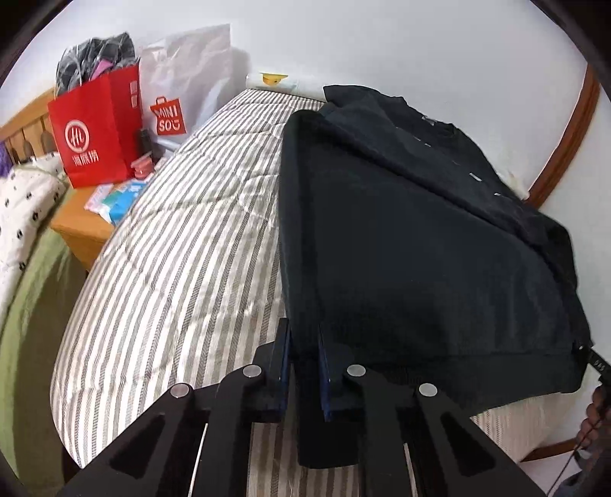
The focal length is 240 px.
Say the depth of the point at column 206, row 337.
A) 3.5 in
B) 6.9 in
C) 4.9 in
C

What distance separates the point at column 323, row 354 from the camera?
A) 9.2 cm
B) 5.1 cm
A

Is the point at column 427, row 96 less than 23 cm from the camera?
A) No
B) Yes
A

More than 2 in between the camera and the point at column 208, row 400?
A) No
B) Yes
B

